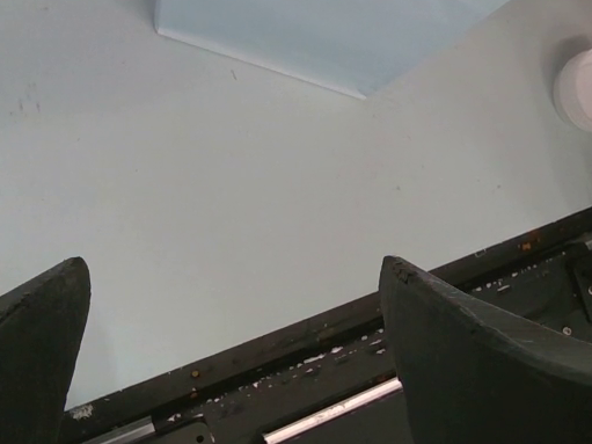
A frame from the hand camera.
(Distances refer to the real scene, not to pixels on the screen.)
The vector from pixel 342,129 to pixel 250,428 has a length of 29 centimetres.
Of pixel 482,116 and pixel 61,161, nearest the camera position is pixel 61,161.
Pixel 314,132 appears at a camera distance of 48 centimetres.
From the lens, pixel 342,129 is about 49 centimetres away.
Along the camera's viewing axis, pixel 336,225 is 49 centimetres out.
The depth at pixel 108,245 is 41 centimetres.
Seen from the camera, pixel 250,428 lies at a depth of 45 centimetres.
